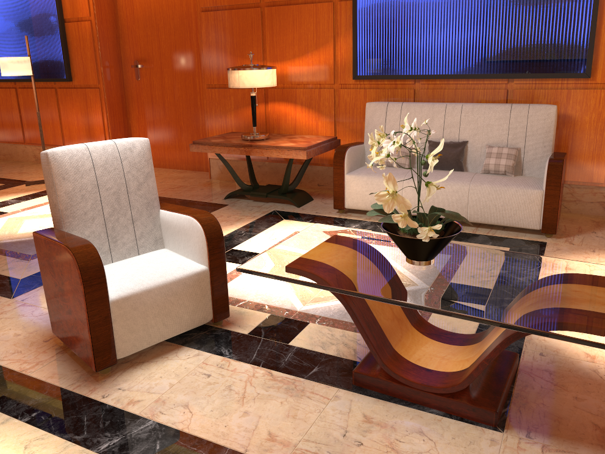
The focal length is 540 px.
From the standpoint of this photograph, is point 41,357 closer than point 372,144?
No

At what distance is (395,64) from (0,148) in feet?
20.2

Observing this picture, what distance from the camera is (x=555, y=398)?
2.21 metres

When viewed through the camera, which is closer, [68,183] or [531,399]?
[531,399]

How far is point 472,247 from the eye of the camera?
8.15 ft

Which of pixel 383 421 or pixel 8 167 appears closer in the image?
pixel 383 421

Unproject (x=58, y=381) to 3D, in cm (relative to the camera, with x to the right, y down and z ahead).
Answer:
(-108, 68, 241)

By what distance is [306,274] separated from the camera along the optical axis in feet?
7.33

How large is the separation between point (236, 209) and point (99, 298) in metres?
2.75

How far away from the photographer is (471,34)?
14.7 ft

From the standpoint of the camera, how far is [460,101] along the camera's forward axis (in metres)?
4.74

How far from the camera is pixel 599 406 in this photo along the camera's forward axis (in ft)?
7.08

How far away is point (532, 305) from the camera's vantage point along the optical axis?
191cm

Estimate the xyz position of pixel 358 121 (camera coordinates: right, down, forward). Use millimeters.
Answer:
(549, -1030, 5223)

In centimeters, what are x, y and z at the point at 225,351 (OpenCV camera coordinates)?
(-37, 60, 262)

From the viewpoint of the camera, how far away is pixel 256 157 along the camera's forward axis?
19.3ft

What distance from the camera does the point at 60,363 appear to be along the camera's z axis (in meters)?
2.55

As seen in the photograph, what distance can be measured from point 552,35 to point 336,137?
6.60 feet

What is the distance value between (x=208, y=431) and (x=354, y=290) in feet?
2.51

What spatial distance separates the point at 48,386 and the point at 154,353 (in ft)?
1.55

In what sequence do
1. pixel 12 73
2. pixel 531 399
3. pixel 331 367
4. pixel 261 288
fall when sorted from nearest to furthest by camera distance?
pixel 531 399 → pixel 331 367 → pixel 261 288 → pixel 12 73

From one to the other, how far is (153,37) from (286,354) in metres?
5.19

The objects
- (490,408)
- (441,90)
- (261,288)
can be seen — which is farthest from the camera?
(441,90)
